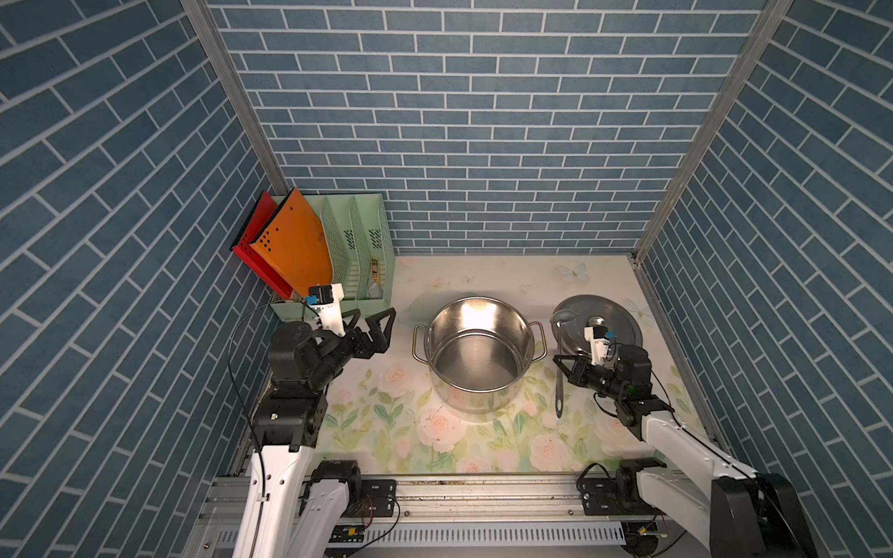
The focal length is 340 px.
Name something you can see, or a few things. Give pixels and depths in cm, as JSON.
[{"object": "red folder", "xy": [266, 206], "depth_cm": 91.7}]
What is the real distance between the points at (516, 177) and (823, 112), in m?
0.642
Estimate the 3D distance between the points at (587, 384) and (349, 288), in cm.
77.8
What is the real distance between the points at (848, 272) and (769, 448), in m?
0.410
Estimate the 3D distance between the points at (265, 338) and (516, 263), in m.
0.822
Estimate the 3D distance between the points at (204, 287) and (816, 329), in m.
1.239
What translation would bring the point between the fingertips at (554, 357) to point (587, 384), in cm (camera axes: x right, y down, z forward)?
5.0, 4.0, -9.1
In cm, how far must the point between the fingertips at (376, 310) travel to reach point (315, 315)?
13.7
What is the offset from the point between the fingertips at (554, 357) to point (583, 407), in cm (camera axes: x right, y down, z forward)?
8.2, 13.5, 2.9
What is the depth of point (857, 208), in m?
0.577
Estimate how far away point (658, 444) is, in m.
0.585
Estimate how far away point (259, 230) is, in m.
0.849
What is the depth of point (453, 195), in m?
1.073
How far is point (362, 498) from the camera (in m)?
0.732
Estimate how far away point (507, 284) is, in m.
1.147
